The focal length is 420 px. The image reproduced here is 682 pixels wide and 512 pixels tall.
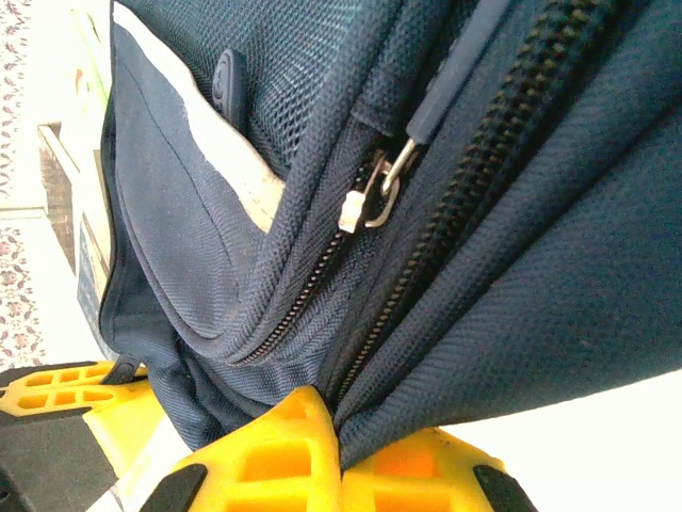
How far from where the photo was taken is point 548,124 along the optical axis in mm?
60

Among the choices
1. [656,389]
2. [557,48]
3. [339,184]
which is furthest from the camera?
[656,389]

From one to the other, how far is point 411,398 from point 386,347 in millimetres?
10

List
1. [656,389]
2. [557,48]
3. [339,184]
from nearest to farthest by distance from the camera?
[557,48], [339,184], [656,389]

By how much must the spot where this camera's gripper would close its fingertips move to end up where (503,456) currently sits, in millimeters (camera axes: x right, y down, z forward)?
(59, 36, 58)

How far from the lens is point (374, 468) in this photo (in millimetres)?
64

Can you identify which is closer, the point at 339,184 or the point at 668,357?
the point at 668,357

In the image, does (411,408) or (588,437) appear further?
(588,437)

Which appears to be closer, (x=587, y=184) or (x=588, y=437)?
(x=587, y=184)

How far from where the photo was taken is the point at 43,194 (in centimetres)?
77.6

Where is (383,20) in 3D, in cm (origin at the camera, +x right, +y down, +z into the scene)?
(0.6, -3.7, 6.4)

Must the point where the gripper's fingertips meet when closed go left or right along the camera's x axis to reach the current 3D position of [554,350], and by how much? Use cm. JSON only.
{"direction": "right", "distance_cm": 3.0}

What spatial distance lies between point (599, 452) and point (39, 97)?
71.6 cm

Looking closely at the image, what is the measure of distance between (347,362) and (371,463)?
0.066 ft

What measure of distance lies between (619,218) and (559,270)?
1.0 centimetres

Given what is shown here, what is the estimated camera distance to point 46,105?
0.581 meters

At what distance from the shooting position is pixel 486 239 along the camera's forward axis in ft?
0.210

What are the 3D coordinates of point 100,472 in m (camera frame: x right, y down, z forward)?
(-0.101, 0.089, 0.174)

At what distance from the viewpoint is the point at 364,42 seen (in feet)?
0.217

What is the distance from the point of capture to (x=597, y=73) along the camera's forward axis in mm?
55

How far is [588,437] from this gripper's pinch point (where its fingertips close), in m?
0.085

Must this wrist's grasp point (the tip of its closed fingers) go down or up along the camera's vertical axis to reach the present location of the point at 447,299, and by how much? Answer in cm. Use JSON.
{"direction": "up", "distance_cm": 2.9}

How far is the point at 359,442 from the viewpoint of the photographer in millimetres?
68

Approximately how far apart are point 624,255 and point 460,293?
23 mm

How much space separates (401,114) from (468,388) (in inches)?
1.78

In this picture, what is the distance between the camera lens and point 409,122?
6.9 centimetres

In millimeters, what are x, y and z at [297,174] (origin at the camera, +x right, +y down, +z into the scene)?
(-8, -16, 78)
